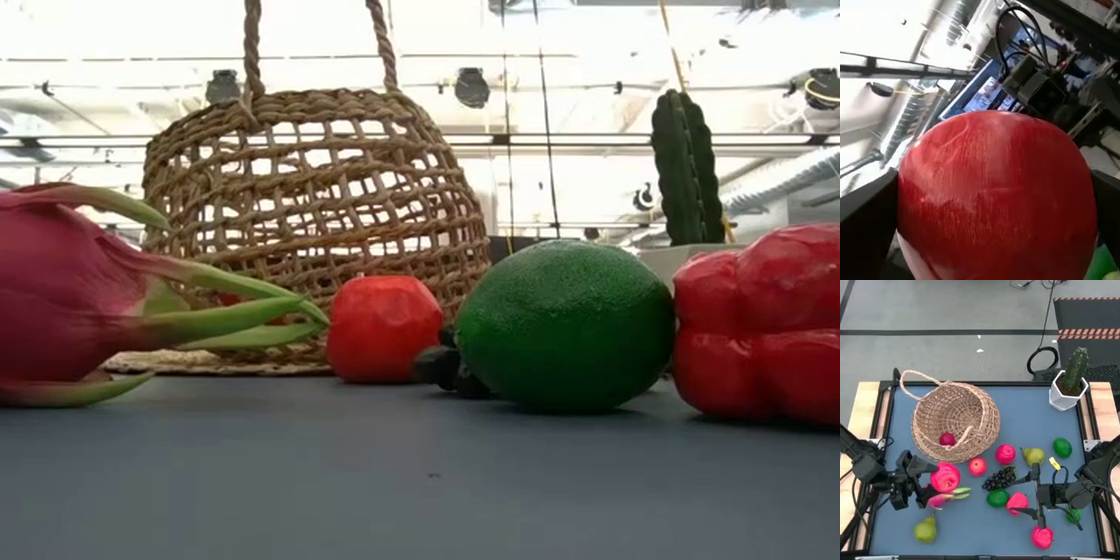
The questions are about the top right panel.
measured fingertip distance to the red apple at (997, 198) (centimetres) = 3.1
